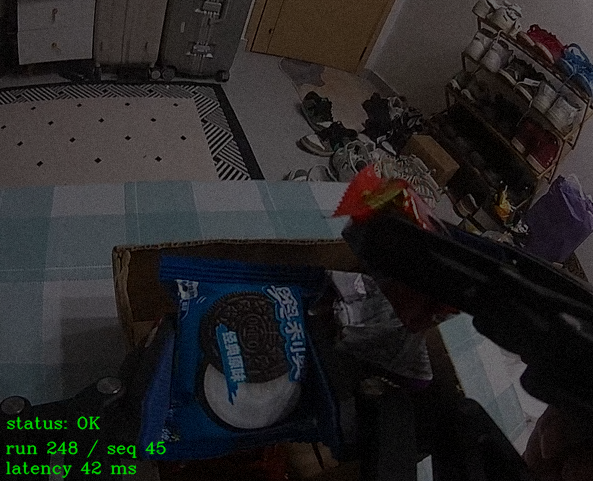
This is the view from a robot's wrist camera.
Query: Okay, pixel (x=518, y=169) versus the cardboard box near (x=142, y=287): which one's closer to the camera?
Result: The cardboard box near (x=142, y=287)
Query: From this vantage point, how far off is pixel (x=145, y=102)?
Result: Around 1.40 meters
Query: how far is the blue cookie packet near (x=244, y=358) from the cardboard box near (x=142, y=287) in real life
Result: Around 0.15 meters
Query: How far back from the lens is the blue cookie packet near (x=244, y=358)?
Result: Around 0.10 meters
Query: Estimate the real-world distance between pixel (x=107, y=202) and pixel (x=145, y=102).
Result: Around 1.34 meters
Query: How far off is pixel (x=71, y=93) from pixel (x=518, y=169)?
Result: Around 2.38 meters
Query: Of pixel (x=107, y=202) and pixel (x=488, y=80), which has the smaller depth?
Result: Pixel (x=107, y=202)
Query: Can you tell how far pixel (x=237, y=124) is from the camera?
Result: Around 1.55 meters
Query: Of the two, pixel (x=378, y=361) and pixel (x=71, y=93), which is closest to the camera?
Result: Pixel (x=378, y=361)
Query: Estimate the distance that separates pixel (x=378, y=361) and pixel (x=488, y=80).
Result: Around 2.05 meters
